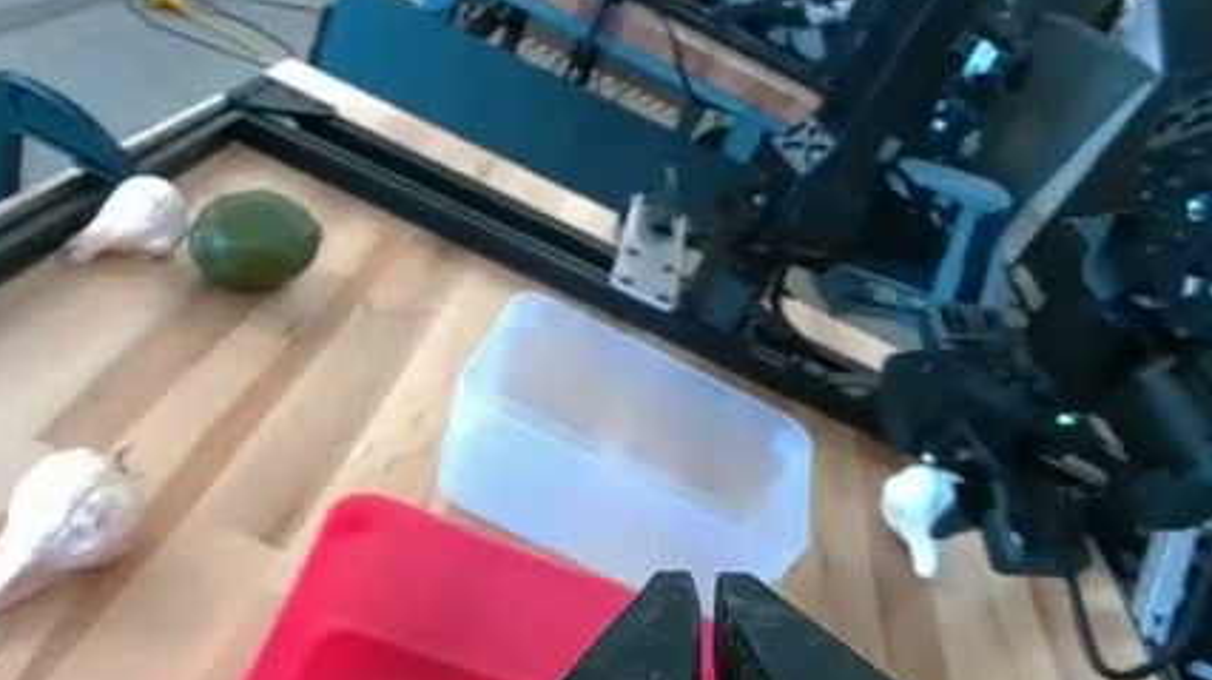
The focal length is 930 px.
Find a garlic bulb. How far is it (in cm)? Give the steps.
Pixel: (75, 499)
Opposite edges: (19, 482), (64, 574)
Apparent size = √((64 − 19)² + (574 − 482)²) = 102 px
Actual size ≈ 3.7 cm
Depth = focal length × actual size / apparent size = 930 × 3.7 / 102 = 33.7 cm
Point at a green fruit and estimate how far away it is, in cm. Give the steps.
Pixel: (254, 240)
Opposite edges: (189, 241), (320, 241)
Apparent size = 320 − 189 = 131 px
Actual size ≈ 6.8 cm
Depth = focal length × actual size / apparent size = 930 × 6.8 / 131 = 48.3 cm
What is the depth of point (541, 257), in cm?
66.6
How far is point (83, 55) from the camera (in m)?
2.443
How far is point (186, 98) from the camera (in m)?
2.498
